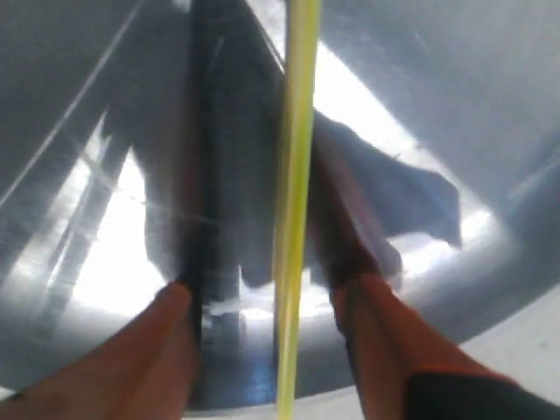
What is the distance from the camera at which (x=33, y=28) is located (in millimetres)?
96

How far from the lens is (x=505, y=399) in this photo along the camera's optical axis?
6.4 centimetres

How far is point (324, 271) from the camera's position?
0.129 meters

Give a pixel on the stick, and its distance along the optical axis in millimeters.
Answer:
(293,220), 105 millimeters

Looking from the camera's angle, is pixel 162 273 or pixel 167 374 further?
pixel 162 273

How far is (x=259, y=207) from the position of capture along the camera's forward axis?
0.387 feet

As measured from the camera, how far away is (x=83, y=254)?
0.119 m

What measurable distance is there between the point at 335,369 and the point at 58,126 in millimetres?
103

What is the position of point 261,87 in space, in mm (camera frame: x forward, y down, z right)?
(105, -25, -4)

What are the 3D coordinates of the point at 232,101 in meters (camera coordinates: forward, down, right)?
(0.106, -0.022, -0.011)

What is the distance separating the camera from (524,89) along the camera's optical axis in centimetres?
11.4

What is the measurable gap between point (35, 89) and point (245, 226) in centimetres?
6.1

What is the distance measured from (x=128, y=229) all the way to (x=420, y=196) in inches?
3.22

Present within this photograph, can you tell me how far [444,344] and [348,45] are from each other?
7.0 centimetres

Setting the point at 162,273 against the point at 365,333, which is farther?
the point at 162,273

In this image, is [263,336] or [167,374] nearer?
[167,374]

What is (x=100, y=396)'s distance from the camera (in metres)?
0.062

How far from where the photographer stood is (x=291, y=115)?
0.335 feet
